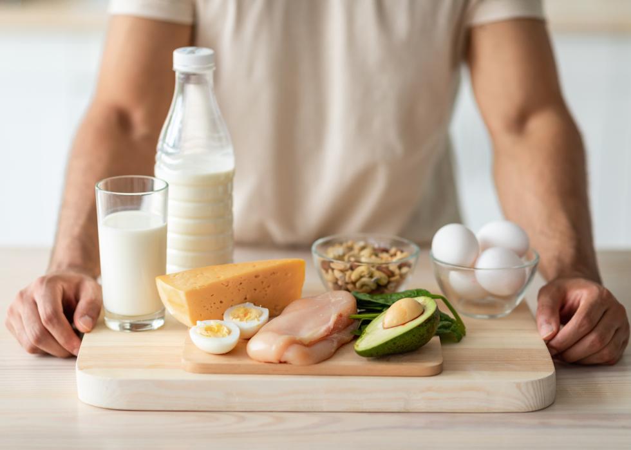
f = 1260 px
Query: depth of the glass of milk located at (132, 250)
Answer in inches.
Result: 45.3 inches
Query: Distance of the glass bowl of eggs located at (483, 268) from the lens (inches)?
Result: 47.0 inches
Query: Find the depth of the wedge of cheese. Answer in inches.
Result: 45.4 inches
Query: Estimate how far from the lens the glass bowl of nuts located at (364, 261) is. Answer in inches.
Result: 49.6 inches
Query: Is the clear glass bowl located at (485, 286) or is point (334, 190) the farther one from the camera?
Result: point (334, 190)
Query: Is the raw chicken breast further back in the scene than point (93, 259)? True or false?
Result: false
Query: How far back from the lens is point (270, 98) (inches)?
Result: 59.3 inches
